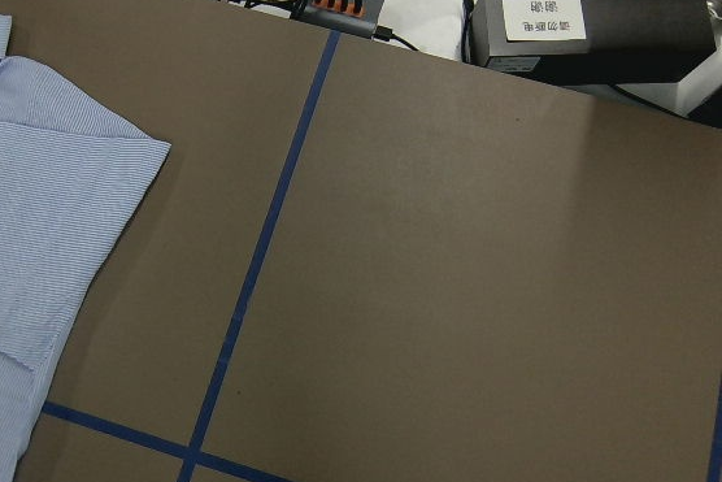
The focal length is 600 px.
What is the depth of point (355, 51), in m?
0.567
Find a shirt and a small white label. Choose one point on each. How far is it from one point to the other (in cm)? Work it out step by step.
Shirt: at (18, 178), depth ≈ 54.2 cm
Small white label: at (553, 17), depth ≈ 60.9 cm
Gap in the image plane ≈ 53.8 cm
Depth gap = 60.9 - 54.2 = 6.7 cm
Distance = sqrt(gap in the image plane^2 + depth gap^2) = sqrt(53.8^2 + 6.7^2) = 54.2 cm
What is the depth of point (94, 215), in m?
0.533
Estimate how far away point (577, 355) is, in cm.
49.7
